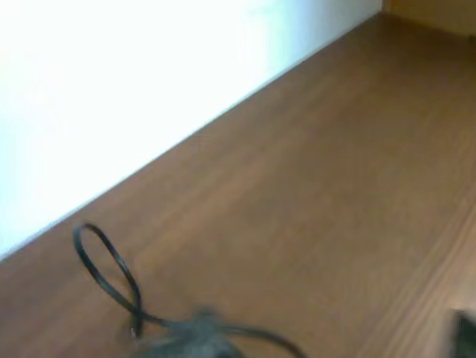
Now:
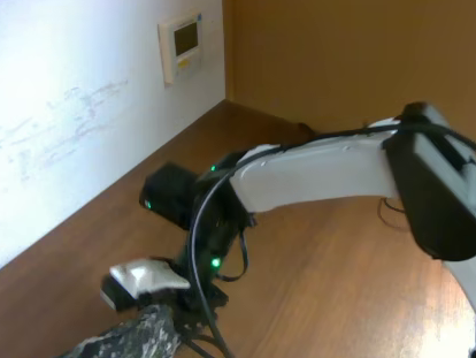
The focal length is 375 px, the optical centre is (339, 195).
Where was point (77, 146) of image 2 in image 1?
[242, 27]
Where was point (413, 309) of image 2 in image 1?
out of view
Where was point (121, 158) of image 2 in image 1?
[280, 53]
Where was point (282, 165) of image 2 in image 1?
out of view
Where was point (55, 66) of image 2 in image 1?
out of view
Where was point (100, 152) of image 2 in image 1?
[262, 40]
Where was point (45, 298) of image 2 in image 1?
[206, 182]
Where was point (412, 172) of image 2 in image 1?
out of view
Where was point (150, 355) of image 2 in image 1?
on the gripper
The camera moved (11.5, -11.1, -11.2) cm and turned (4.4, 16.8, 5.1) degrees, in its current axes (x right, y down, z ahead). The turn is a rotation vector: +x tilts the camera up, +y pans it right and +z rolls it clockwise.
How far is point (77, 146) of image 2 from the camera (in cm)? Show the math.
Same point in image 1: (242, 27)
Lens distortion: small
Without the rotation = (242, 27) rotated by (-4.4, -16.8, -5.1) degrees = (101, 56)
Shift in y = 56 - 146 = -90 px
Pixels from centre = 56 - 195 = -139 px
Depth = (focal length * move down - pixels from centre * move ahead) / shift = (375 * (-11.1) - (-139) * (-11.2)) / (-90) = (-4162.5 - 1556.8) / (-90) = -5719.3 / (-90) = 63.5 cm
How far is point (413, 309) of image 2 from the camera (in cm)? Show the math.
Same point in image 1: out of view, so can't triangulate
Depth by eye: about 65.1 cm
